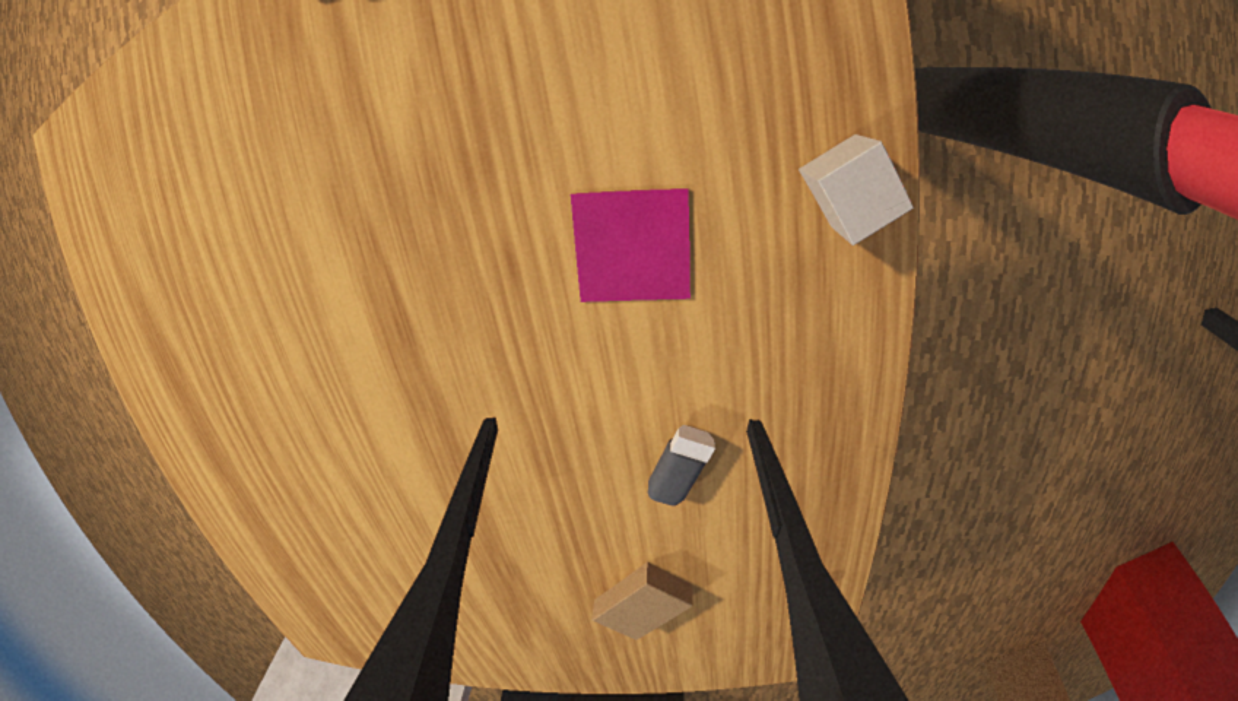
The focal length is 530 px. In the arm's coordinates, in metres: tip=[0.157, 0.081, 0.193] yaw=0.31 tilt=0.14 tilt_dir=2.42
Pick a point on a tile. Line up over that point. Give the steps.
Tile: pixel (632, 244)
Spot straight below the gripper: (640, 262)
Gap right in the image ≈ -0.004 m
Gap up in the image ≈ 0.010 m
Image right, in the arm's axes = (cos(yaw), sin(yaw)) = (cos(0.31), sin(0.31)) = (0.952, 0.305)
Image up, in the arm's axes = (-sin(yaw), cos(yaw)) = (-0.305, 0.952)
Move = gap right * image right + gap up * image up = -0.004 * (0.952, 0.305) + 0.010 * (-0.305, 0.952) = (-0.007, 0.008) m
New position = tip + move = (0.157, 0.081) + (-0.007, 0.008) = (0.150, 0.089) m
Length of the move = sqrt((-0.007)^2 + 0.008^2) = 0.011 m
Already lined up (within 0.02 m)? 0.011 < 0.02, so yes
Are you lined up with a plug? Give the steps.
Plug: pixel (681, 465)
Spot straight below the gripper: (640, 262)
Gap right in the image ≈ 0.028 m
Gap up in the image ≈ -0.119 m
Image right, in the arm's axes = (cos(yaw), sin(yaw)) = (cos(0.31), sin(0.31)) = (0.952, 0.305)
Image up, in the arm's axes = (-sin(yaw), cos(yaw)) = (-0.305, 0.952)
Move = gap right * image right + gap up * image up = 0.028 * (0.952, 0.305) + (-0.119) * (-0.305, 0.952) = (0.063, -0.105) m
New position = tip + move = (0.157, 0.081) + (0.063, -0.105) = (0.220, -0.024) m
Length of the move = sqrt(0.063^2 + (-0.105)^2) = 0.122 m
Lined up (within 0.02 m)? 0.122 >= 0.02, so no
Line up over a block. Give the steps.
Block: pixel (857, 187)
Spot straight below the gripper: (640, 262)
Gap right in the image ≈ 0.098 m
Gap up in the image ≈ 0.053 m
Image right, in the arm's axes = (cos(yaw), sin(yaw)) = (cos(0.31), sin(0.31)) = (0.952, 0.305)
Image up, in the arm's axes = (-sin(yaw), cos(yaw)) = (-0.305, 0.952)
Move = gap right * image right + gap up * image up = 0.098 * (0.952, 0.305) + 0.053 * (-0.305, 0.952) = (0.077, 0.080) m
New position = tip + move = (0.157, 0.081) + (0.077, 0.080) = (0.234, 0.161) m
Length of the move = sqrt(0.077^2 + 0.080^2) = 0.111 m
Already lined up (within 0.02 m)? 0.111 >= 0.02, so no
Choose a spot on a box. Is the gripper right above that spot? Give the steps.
Box: pixel (643, 602)
Spot straight below the gripper: (640, 262)
Gap right in the image ≈ 0.011 m
Gap up in the image ≈ -0.257 m
Image right, in the arm's axes = (cos(yaw), sin(yaw)) = (cos(0.31), sin(0.31)) = (0.952, 0.305)
Image up, in the arm's axes = (-sin(yaw), cos(yaw)) = (-0.305, 0.952)
Move = gap right * image right + gap up * image up = 0.011 * (0.952, 0.305) + (-0.257) * (-0.305, 0.952) = (0.089, -0.241) m
New position = tip + move = (0.157, 0.081) + (0.089, -0.241) = (0.246, -0.160) m
Length of the move = sqrt(0.089^2 + (-0.241)^2) = 0.257 m
Lined up (within 0.02 m)? 0.257 >= 0.02, so no
